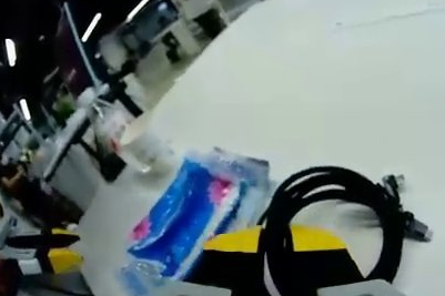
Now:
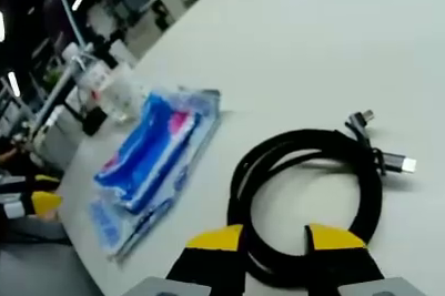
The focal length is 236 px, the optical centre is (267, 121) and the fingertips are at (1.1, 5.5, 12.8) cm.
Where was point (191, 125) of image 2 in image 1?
[236, 196]
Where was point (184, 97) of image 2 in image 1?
[225, 163]
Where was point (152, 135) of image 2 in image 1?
[191, 204]
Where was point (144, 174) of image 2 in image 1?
[187, 248]
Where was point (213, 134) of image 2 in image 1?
[263, 208]
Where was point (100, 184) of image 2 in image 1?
[134, 256]
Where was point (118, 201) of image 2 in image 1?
[158, 277]
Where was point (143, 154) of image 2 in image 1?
[182, 224]
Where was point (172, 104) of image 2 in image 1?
[212, 171]
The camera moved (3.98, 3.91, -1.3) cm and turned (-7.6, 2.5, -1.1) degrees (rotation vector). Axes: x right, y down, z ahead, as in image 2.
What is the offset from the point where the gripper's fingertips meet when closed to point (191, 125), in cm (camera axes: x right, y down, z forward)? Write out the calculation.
Same point in image 1: (236, 196)
Lens distortion: too large to triangulate
Depth by eye ≈ 24.2 cm
Right of the camera ≈ -8.0 cm
Down from the camera ≈ 0.5 cm
Offset = (right, down, depth) − fingertips = (-8.0, 0.5, 24.2) − (1.1, 5.5, 12.8) = (-9.1, -5.0, 11.4) cm
Is that point where the fingertips would close? no
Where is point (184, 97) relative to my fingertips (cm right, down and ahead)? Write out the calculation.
Same point in image 1: (225, 163)
Lens distortion: small
Without the rotation = (225, 163) rotated by (7.6, -2.5, 1.1) degrees = (214, 131)
Parallax in y = 131 − 97 = 34 px
Pixels from centre = 131 − 121 = 10 px
Depth = (focal length × move down − pixels from centre × move ahead) ÷ parallax = (236 × 3.91 − 10 × (-1.3)) ÷ 34 = (922.76 − (-13)) ÷ 34 = 935.76 ÷ 34 = 27.5 cm
Right of the camera ≈ -10.1 cm
Down from the camera ≈ -3.0 cm
Offset = (right, down, depth) − fingertips = (-10.1, -3.0, 27.5) − (1.1, 5.5, 12.8) = (-11.2, -8.5, 14.7) cm
Is that point where the fingertips would close? no
